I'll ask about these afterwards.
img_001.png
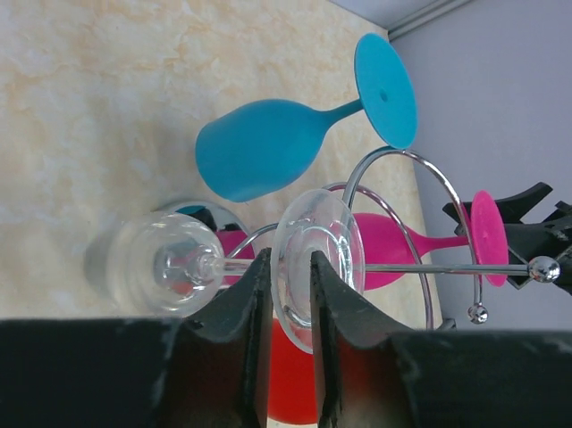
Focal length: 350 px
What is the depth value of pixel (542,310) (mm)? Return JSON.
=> {"estimate_mm": 741}
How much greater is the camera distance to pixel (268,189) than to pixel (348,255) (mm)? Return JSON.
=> {"estimate_mm": 126}
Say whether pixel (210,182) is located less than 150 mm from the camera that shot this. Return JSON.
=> {"estimate": false}
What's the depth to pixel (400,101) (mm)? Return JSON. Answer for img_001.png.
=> {"estimate_mm": 233}
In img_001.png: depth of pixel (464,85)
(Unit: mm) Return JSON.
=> {"estimate_mm": 767}
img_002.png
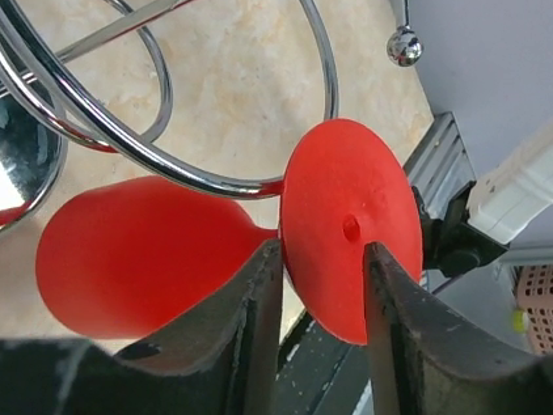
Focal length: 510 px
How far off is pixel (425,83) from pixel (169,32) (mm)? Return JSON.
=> {"estimate_mm": 530}
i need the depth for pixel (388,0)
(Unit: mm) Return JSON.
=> {"estimate_mm": 728}
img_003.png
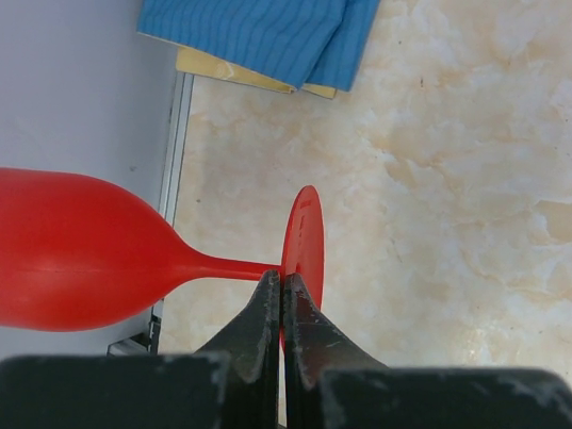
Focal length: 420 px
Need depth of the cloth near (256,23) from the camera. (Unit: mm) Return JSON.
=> {"estimate_mm": 325}
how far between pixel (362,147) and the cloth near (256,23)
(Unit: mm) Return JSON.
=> {"estimate_mm": 126}
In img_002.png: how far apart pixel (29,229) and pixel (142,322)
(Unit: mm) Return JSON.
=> {"estimate_mm": 151}
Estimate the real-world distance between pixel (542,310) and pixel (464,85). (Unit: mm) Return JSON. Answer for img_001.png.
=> {"estimate_mm": 517}
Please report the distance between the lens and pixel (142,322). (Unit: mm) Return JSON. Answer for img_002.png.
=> {"estimate_mm": 220}
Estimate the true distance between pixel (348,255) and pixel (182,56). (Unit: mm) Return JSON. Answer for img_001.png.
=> {"estimate_mm": 334}
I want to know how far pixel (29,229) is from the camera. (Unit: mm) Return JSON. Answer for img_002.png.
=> {"estimate_mm": 330}
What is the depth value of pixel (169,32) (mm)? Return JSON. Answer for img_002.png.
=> {"estimate_mm": 428}
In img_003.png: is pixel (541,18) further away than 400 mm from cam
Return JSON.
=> {"estimate": false}
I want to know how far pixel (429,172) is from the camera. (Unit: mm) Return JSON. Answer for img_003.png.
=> {"estimate_mm": 305}
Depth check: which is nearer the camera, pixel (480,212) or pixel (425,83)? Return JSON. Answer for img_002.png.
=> {"estimate": "pixel (480,212)"}
